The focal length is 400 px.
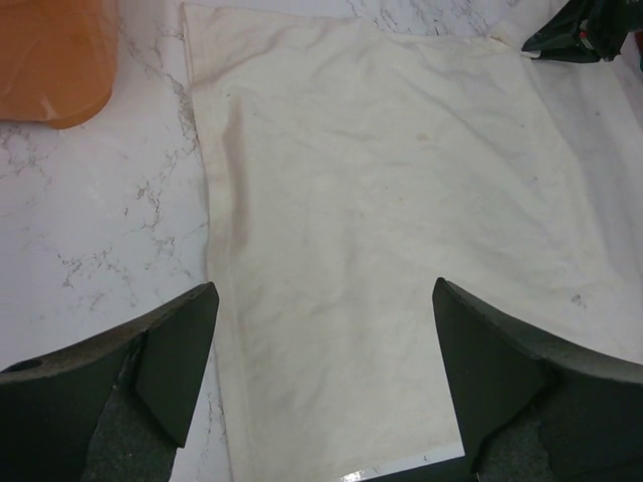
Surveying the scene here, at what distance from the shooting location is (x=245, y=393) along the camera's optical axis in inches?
13.36

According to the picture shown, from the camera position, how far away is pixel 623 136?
0.573 metres

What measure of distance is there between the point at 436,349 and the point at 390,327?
5.4cm

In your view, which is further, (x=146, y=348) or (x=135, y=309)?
(x=135, y=309)

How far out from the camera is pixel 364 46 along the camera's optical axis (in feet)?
1.585

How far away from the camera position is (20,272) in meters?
0.317

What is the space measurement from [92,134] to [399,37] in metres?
0.379

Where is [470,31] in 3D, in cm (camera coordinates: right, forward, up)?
(20.1, 54.6, 29.6)

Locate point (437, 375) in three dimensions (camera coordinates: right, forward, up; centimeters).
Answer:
(11.0, 39.2, -13.2)

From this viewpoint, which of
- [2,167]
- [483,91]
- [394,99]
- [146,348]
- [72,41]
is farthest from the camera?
[483,91]

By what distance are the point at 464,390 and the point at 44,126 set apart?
40.9cm

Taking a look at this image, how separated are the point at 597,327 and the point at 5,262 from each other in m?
0.607

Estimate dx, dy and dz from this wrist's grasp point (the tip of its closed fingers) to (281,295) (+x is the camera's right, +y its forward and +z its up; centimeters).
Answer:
(-4.1, 22.2, -3.1)

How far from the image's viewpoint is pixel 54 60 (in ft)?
0.878

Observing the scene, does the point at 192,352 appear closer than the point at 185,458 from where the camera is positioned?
Yes

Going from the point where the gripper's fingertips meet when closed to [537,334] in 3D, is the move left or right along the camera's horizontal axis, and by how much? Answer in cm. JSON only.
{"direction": "right", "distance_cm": 5.2}

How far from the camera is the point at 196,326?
0.125 m

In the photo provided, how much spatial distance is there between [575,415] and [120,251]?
35.7cm

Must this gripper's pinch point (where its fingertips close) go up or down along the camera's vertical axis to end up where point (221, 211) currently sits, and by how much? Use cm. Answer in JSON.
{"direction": "up", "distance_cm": 4.9}

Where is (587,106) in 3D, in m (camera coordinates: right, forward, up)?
(0.380, 0.569, 0.199)

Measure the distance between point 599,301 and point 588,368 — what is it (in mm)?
498

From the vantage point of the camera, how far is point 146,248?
1.146ft

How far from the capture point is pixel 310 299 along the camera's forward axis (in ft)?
1.240

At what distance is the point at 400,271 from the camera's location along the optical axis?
412mm

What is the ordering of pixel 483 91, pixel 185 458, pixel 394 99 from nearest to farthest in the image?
pixel 185 458 < pixel 394 99 < pixel 483 91

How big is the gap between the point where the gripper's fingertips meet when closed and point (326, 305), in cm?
23.5
